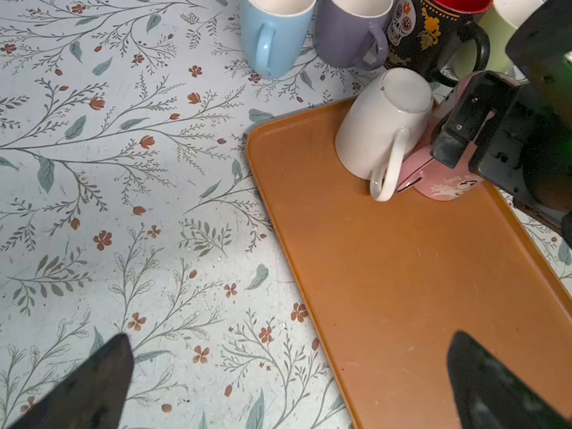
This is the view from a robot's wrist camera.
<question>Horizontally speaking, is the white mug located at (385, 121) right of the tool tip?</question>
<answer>yes</answer>
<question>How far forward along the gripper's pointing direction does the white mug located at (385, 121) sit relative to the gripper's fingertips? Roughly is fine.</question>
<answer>9 inches</answer>
